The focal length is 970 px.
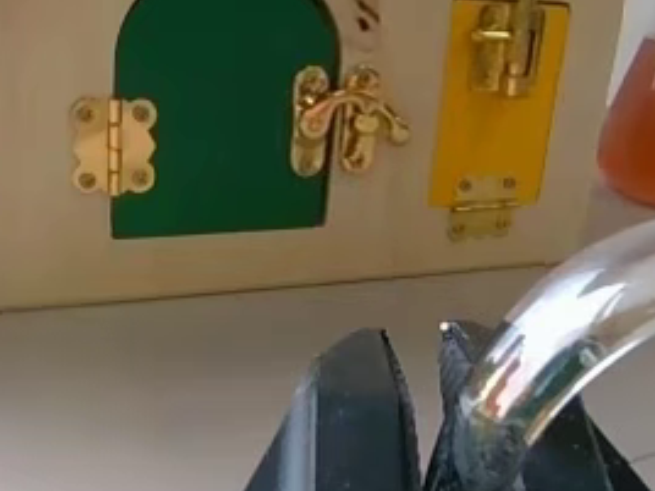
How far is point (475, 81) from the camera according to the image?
1.053 feet

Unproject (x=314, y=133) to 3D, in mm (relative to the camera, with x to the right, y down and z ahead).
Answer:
(-4, -34, 292)

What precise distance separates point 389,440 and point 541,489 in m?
0.01

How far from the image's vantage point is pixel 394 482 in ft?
0.22

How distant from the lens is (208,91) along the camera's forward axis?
27.7cm

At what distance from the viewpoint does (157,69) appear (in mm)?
267

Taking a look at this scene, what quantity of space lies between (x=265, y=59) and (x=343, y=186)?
0.166 ft

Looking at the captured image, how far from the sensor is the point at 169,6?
0.862 feet

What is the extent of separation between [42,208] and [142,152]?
32 millimetres

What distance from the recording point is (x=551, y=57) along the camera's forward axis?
1.097 feet

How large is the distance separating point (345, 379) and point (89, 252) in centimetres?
20.9

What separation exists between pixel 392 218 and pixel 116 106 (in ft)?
0.34

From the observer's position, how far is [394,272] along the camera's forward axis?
0.33 m

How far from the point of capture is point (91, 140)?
264 millimetres

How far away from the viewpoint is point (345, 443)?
2.75 inches

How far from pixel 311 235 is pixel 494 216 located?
0.07 metres

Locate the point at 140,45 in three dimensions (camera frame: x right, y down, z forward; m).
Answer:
(-0.051, -0.055, 0.263)

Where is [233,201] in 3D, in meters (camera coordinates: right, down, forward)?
(-0.029, -0.013, 0.292)
